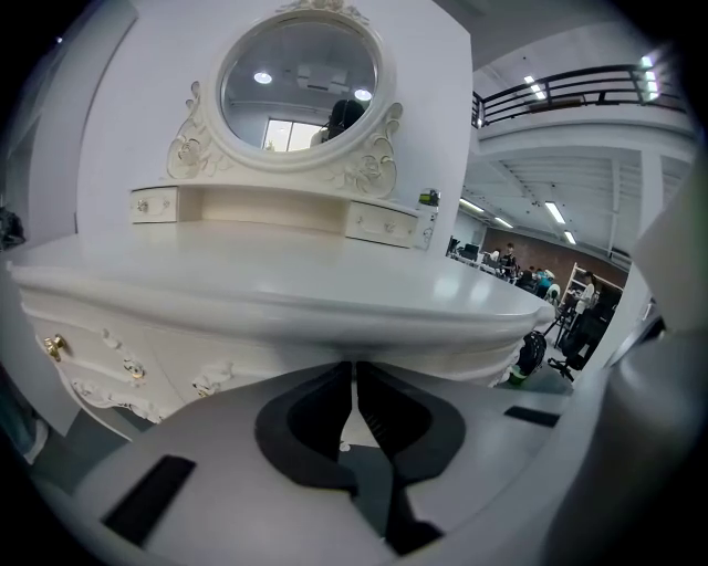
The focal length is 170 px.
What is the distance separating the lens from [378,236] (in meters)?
0.353

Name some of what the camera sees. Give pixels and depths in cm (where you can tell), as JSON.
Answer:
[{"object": "oval mirror", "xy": [299, 79]}, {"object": "tabletop", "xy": [277, 287], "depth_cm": 8.5}]

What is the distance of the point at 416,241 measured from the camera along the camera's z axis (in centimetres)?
45.6

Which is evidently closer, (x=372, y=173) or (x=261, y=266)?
(x=261, y=266)

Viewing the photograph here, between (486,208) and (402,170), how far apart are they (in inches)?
217.94

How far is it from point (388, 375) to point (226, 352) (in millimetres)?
89

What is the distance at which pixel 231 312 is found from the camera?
0.214 feet

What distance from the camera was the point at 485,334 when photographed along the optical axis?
0.294 ft

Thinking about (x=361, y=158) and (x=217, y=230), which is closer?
(x=217, y=230)

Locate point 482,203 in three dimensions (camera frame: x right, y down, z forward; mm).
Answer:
(3770, -2313, 3930)

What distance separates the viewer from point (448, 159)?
1.524 ft

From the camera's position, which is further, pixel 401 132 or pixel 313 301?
pixel 401 132

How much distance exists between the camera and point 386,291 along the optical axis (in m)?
0.110

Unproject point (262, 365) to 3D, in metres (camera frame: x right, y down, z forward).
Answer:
(-0.061, 0.055, 0.096)

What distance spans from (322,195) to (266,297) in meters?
0.292

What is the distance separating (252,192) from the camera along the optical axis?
0.343 metres

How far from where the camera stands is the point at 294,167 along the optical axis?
0.351 meters

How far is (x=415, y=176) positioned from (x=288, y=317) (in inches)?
22.04
